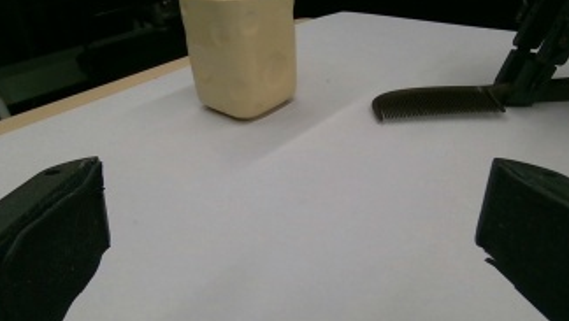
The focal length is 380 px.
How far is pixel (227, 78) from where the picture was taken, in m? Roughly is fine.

roughly 0.34 m

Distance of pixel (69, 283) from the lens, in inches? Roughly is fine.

roughly 3 in

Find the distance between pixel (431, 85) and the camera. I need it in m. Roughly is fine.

roughly 0.41 m

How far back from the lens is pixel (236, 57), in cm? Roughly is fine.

roughly 32 cm

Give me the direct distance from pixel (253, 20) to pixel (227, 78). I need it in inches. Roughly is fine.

roughly 2 in

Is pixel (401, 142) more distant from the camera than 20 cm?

yep

